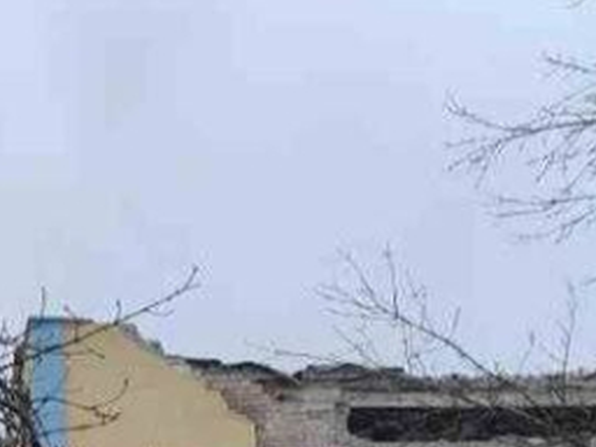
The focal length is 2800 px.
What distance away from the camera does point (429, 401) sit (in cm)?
2943

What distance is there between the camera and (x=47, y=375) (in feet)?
91.4

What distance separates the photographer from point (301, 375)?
29973 mm

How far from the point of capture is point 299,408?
29951mm

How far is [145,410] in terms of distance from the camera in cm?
2956

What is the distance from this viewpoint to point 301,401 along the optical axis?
29953 millimetres
